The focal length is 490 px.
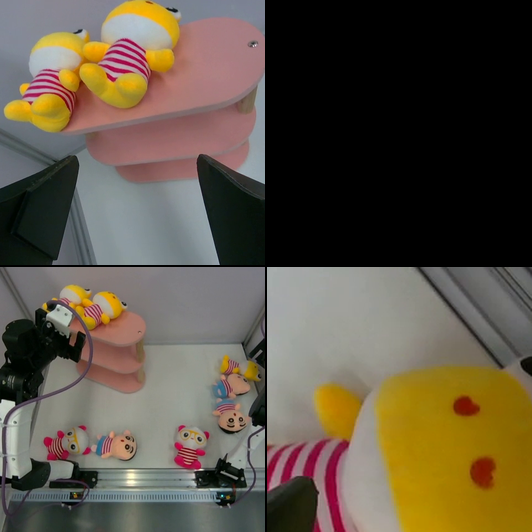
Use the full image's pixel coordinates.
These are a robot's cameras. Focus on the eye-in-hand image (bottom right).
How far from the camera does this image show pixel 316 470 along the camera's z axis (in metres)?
0.237

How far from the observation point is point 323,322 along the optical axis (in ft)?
1.008

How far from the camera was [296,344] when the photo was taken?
31.4 centimetres

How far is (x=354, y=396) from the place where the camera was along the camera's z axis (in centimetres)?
28.2

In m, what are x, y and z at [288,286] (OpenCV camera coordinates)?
(-0.067, -0.070, 0.317)

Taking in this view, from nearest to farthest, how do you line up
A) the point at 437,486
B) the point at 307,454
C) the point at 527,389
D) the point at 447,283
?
the point at 437,486, the point at 527,389, the point at 307,454, the point at 447,283

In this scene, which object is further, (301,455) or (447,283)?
(447,283)

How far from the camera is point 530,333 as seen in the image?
10.78 inches

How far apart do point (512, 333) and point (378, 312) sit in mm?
80

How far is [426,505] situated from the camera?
7.14 inches

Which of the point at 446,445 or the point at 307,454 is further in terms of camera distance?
the point at 307,454

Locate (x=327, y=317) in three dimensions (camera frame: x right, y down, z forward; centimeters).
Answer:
(-4.3, -4.9, 30.6)

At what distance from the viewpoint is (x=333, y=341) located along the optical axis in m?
0.304

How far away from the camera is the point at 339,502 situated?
0.226 meters

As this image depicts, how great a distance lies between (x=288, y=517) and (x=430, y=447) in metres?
0.070

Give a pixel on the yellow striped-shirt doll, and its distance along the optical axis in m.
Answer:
[455,460], 0.182 m

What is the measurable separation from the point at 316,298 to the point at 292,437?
87 mm

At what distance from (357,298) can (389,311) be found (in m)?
0.022
